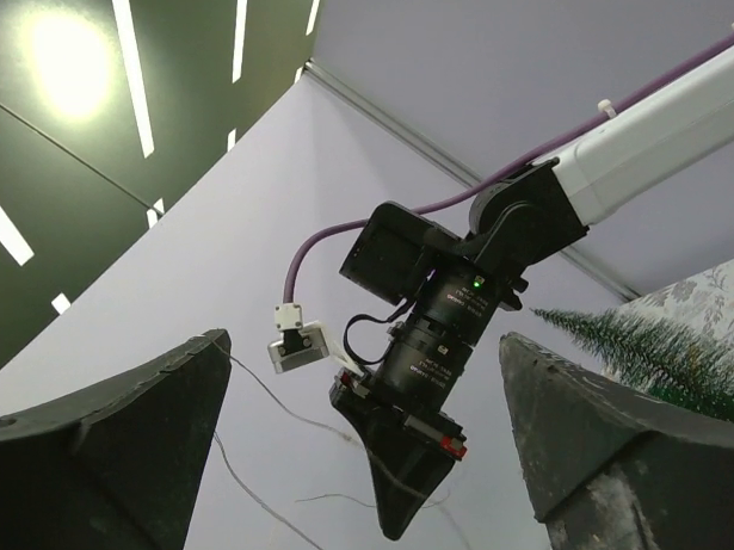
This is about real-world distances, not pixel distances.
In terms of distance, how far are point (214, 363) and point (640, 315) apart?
1090mm

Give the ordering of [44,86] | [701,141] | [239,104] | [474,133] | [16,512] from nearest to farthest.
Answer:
[16,512], [701,141], [474,133], [44,86], [239,104]

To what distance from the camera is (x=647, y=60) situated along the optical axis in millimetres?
735

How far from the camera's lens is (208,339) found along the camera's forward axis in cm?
13.4

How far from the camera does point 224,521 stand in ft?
2.263

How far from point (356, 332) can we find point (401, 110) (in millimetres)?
528

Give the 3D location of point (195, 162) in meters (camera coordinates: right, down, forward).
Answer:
(-1.324, -0.864, 3.590)

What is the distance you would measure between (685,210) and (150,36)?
2642 millimetres

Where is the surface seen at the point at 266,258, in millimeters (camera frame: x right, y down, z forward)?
(-188, -31, 877)

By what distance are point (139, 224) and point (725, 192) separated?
340.2 cm

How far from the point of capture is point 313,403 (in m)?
0.797

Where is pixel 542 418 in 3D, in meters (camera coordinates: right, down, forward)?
(0.043, 0.035, 0.113)

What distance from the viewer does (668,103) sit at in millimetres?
297

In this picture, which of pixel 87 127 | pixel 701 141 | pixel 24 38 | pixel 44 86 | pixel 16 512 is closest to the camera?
pixel 16 512

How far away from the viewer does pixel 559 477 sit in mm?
102

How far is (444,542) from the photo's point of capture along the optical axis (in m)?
0.775

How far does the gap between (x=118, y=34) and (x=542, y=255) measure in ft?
8.730

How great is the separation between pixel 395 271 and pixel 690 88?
0.223 metres

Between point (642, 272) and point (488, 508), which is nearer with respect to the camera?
point (488, 508)

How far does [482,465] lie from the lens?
0.848 meters

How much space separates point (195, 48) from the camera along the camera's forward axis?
2.823 meters

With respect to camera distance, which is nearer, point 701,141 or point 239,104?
point 701,141
